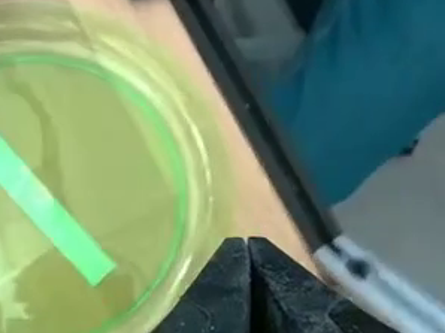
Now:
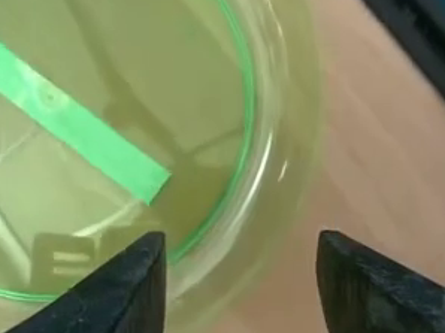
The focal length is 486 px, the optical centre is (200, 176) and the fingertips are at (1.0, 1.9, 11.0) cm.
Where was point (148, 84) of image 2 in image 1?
[111, 199]
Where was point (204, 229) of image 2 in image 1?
[132, 310]
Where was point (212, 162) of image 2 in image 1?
[146, 262]
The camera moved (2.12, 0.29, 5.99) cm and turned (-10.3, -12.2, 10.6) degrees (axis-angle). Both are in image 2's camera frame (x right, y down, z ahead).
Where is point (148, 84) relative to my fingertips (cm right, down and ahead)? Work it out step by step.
In image 1: (111, 199)
Lens distortion: small
With the camera's turn undone = (111, 199) rotated by (10.3, 12.2, -10.6) degrees = (213, 118)
Shift in x = 213 - 148 = 65 px
Pixels from centre = 213 - 200 = 13 px
Depth = (focal length × move right - pixels from centre × move ahead) / shift = (486 × 2.12 - 13 × 5.99) / 65 = (1030.32 - 77.87) / 65 = 952.45 / 65 = 14.7 cm
Right of the camera = (x - centre x) × depth / focal length = (148 - 200) × 14.7 / 486 = -1.6 cm
Down from the camera = (y - centre y) × depth / focal length = (84 - 176) × 14.7 / 486 = -2.8 cm
From the fingertips = (right, down, depth) - fingertips = (-1.6, -2.8, 14.7) - (1.0, 1.9, 11.0) = (-2.6, -4.7, 3.7) cm
Between the fingers? no
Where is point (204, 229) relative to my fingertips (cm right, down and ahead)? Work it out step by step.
In image 1: (132, 310)
Lens distortion: small
With the camera's turn undone = (132, 310) rotated by (10.3, 12.2, -10.6) degrees = (253, 220)
Shift in x = 253 - 204 = 49 px
Pixels from centre = 253 - 200 = 53 px
Depth = (focal length × move right - pixels from centre × move ahead) / shift = (486 × 2.12 - 53 × 5.99) / 49 = (1030.32 - 317.47) / 49 = 712.85 / 49 = 14.5 cm
Right of the camera = (x - centre x) × depth / focal length = (204 - 200) × 14.5 / 486 = 0.1 cm
Down from the camera = (y - centre y) × depth / focal length = (229 - 176) × 14.5 / 486 = 1.6 cm
From the fingertips = (right, down, depth) - fingertips = (0.1, 1.6, 14.5) - (1.0, 1.9, 11.0) = (-0.9, -0.3, 3.5) cm
Between the fingers? no
